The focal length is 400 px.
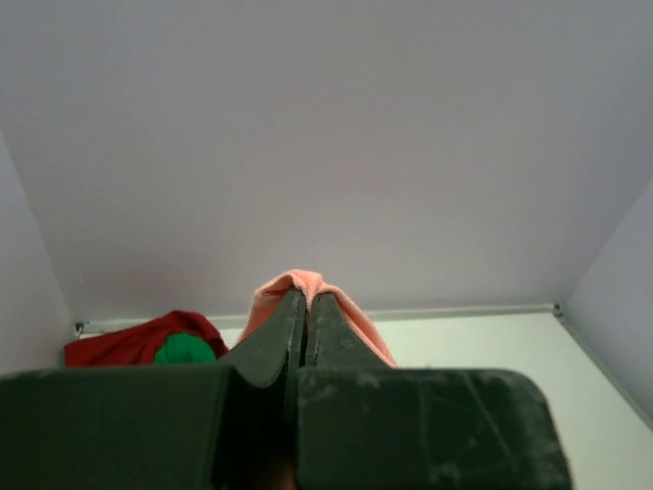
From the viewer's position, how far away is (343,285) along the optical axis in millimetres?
886

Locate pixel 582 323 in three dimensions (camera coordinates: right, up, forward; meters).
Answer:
(0.650, -0.185, 1.017)

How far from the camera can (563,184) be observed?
0.81m

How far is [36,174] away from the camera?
2.023ft

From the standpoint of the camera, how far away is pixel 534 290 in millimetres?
1015

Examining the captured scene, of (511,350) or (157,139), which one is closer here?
(157,139)

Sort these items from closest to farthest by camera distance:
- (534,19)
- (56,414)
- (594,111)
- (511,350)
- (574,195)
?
(56,414) < (534,19) < (594,111) < (574,195) < (511,350)

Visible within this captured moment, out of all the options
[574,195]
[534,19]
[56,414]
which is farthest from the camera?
[574,195]

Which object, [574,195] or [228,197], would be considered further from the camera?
[574,195]

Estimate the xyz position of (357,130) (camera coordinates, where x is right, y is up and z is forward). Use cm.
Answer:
(4.7, 20.1, 66.4)

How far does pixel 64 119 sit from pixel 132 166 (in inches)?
4.25

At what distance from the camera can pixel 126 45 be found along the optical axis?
53.2cm

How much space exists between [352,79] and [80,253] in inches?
22.41

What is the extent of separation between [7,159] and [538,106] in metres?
0.85

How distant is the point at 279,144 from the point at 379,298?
1.457ft

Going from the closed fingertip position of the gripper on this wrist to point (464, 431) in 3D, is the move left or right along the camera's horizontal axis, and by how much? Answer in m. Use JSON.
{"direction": "right", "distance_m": 0.017}

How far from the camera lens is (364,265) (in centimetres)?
86.0

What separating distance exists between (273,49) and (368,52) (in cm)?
14.0

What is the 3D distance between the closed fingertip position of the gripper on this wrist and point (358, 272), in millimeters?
723

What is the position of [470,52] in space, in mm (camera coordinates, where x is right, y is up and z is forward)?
(219, 307, 612)

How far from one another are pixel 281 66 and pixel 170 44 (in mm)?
152

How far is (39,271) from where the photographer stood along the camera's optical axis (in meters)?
0.68

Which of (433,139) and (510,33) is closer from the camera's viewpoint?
(510,33)

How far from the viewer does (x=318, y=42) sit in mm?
570

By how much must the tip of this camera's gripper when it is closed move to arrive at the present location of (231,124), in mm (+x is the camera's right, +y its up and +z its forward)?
(-148, 214, 472)

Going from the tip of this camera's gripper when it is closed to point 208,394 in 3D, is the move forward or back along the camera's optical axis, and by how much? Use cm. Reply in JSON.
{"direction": "back", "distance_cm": 11.4}

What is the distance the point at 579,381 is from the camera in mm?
859
